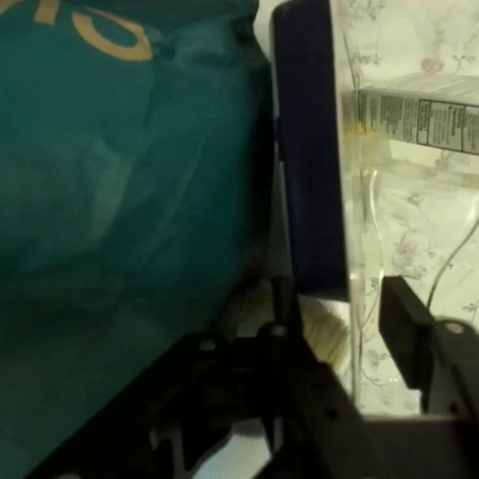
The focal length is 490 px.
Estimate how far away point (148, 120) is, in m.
0.132
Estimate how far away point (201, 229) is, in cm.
14.3
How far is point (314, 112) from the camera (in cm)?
14.3
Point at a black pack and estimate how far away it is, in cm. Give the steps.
Pixel: (310, 146)
Endpoints: (276, 153), (338, 149)
Apparent size = sqrt((338 - 276)^2 + (153 - 149)^2) = 62 px
True size: about 2.0 cm
Depth = focal length * true size / apparent size = 490 * 2.0 / 62 = 15.8 cm
